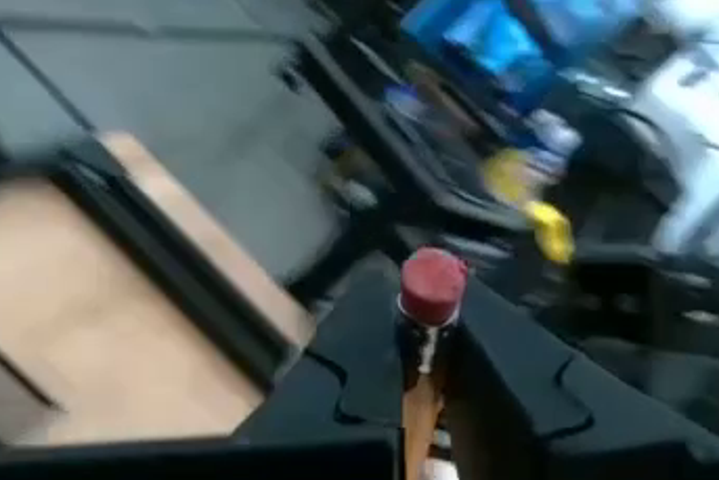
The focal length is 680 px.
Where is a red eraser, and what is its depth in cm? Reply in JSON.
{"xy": [428, 284], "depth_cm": 8.4}
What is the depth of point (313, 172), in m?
3.83
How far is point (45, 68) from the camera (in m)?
2.54
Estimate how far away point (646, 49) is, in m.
4.40
